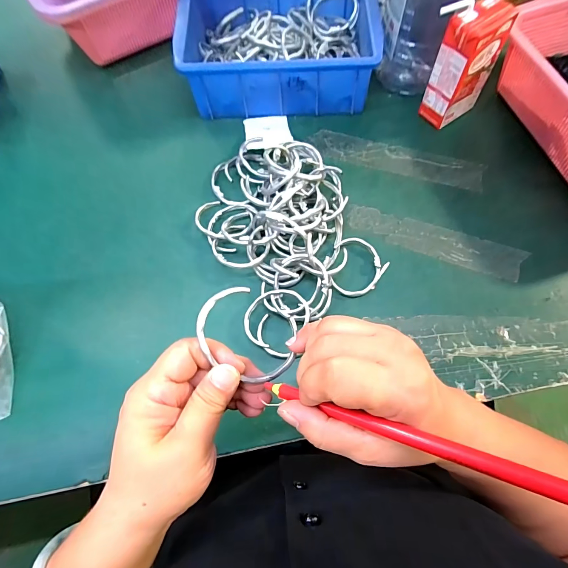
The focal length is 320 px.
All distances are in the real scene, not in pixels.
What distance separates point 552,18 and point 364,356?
52.3cm

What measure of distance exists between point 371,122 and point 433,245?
0.199 meters

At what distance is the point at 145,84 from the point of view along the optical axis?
51.6 centimetres

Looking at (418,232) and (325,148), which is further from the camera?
(325,148)

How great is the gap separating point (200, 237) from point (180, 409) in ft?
0.806

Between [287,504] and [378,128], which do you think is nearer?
[287,504]

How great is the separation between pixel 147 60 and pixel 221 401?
0.544m

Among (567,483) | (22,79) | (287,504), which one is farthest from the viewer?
(22,79)

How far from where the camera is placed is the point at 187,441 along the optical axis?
0.170 meters

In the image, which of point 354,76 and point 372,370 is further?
point 354,76

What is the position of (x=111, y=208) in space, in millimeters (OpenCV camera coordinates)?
(-209, -89, 420)

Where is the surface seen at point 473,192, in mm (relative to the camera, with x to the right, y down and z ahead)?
(234, -109, 395)

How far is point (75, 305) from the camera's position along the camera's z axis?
36.6 cm

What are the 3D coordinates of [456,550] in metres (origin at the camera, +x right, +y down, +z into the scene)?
(0.092, 0.142, 0.151)

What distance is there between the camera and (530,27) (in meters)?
0.409

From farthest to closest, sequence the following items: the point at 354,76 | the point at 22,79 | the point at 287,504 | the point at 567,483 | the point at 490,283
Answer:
the point at 22,79 → the point at 354,76 → the point at 490,283 → the point at 287,504 → the point at 567,483

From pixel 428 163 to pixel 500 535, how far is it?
0.391 meters

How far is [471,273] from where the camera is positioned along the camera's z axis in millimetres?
350

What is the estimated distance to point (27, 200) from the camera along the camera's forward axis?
0.428 meters

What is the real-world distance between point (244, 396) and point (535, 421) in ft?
3.660

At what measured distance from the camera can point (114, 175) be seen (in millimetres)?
439

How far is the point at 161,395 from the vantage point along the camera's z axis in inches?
7.08

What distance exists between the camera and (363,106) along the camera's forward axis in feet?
1.490
